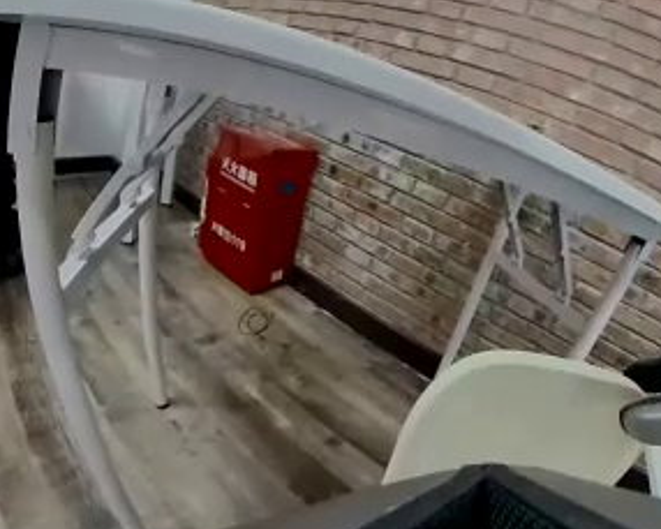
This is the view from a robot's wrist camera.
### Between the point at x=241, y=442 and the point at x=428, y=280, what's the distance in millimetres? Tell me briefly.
distance from the point at x=241, y=442 to the point at x=428, y=280 is roughly 669 millimetres

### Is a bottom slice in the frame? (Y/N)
N

